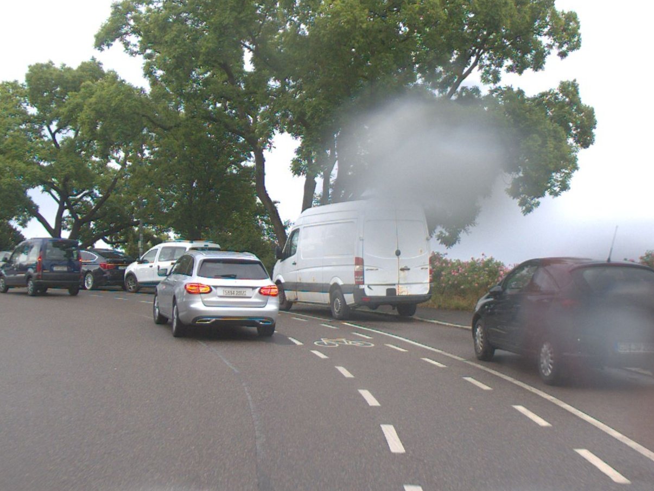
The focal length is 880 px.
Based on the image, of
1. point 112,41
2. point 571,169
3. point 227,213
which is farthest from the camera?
point 227,213

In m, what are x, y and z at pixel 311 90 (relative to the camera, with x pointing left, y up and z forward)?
(0.46, 4.33, 25.78)

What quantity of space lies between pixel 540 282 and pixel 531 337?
0.82 m

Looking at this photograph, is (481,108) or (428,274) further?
(481,108)

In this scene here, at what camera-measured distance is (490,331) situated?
1250cm

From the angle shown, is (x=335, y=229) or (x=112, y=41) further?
(x=112, y=41)

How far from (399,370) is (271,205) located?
22876 mm

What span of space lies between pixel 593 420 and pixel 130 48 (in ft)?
97.2

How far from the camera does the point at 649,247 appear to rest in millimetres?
15973

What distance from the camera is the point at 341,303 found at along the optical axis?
20115mm

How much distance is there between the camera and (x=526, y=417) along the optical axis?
8.12m

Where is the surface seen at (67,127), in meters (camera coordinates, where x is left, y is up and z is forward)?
(13.47, 5.83, 45.70)

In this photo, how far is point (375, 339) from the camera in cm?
1548

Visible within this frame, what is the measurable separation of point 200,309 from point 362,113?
49.6 feet

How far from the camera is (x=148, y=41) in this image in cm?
3006

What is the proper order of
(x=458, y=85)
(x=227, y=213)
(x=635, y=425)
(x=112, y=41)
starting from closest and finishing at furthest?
(x=635, y=425) → (x=458, y=85) → (x=112, y=41) → (x=227, y=213)

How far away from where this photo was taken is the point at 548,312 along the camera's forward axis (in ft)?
33.5

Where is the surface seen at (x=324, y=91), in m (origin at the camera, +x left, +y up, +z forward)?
(0.07, 4.25, 25.37)

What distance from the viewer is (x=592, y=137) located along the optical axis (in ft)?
98.8

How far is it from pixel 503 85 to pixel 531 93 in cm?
120

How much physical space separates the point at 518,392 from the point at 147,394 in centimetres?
391

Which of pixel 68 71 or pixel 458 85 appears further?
pixel 68 71

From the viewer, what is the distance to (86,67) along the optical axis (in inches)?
1648
